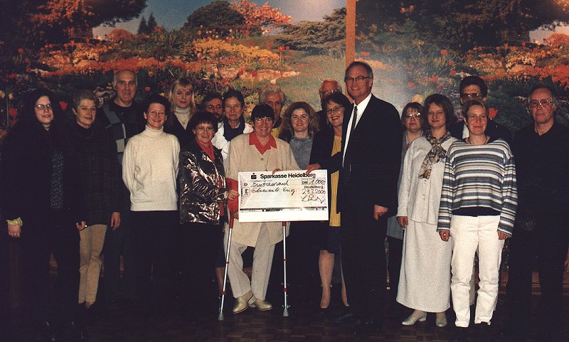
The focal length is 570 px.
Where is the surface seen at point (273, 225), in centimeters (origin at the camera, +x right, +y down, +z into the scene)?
(-10, 50, 527)

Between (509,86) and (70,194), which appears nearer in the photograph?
(70,194)

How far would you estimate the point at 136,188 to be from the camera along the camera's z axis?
4.98 meters

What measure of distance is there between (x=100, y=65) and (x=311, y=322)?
171 inches

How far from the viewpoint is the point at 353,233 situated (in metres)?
4.64

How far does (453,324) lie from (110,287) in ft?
10.2

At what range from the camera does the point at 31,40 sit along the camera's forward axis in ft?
23.8

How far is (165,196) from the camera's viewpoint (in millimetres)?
4961

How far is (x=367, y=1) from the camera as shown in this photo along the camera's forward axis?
6746mm

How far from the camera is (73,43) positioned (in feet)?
23.8

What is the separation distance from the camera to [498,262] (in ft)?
14.3

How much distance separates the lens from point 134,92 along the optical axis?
553 centimetres

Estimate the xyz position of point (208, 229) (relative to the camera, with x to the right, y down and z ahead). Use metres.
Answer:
(-0.66, 0.51, 4.96)

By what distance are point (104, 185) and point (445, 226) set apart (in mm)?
2862

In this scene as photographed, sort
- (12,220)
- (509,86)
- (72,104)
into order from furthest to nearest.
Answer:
(509,86)
(72,104)
(12,220)

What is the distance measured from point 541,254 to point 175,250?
3058mm

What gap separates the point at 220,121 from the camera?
5.85 metres

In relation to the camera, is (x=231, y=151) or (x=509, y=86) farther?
(x=509, y=86)

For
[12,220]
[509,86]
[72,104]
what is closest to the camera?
[12,220]

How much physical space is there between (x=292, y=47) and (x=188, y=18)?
136 centimetres

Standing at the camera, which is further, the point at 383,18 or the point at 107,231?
the point at 383,18

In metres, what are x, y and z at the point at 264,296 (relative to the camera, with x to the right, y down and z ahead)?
(-0.18, 1.18, 5.36)

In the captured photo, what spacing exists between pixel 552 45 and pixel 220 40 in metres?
3.95
